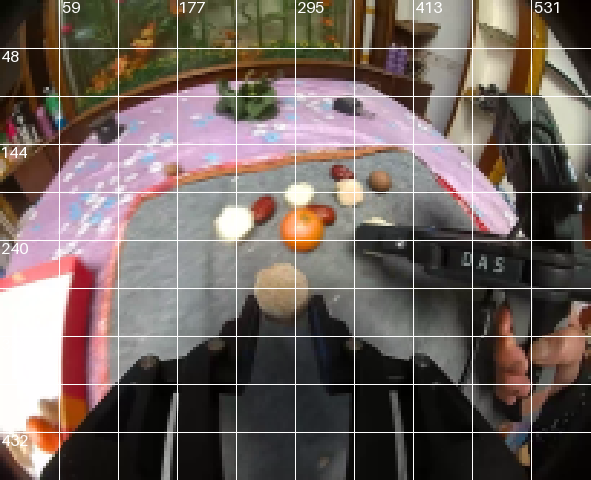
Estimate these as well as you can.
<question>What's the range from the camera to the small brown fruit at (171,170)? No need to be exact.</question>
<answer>239 mm.</answer>
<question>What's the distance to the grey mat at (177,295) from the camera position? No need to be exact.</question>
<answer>156 mm.</answer>
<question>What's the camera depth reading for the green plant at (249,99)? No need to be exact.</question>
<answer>349 mm.</answer>
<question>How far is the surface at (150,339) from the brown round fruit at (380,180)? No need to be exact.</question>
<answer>253 mm.</answer>
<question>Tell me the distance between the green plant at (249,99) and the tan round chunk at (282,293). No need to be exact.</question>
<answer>376 mm.</answer>
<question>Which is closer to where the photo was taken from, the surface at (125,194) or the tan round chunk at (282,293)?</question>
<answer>The tan round chunk at (282,293).</answer>
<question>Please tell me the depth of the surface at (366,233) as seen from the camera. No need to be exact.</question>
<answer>150 mm.</answer>
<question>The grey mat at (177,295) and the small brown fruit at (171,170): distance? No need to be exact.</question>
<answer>160 mm.</answer>
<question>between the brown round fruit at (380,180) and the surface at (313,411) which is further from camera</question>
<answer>The brown round fruit at (380,180).</answer>
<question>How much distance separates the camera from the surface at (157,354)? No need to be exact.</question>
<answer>127 mm.</answer>
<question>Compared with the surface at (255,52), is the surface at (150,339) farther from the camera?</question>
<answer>No.</answer>
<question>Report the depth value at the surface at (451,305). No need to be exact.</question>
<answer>149 mm.</answer>
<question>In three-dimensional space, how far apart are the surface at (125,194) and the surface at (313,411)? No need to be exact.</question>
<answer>308 mm.</answer>
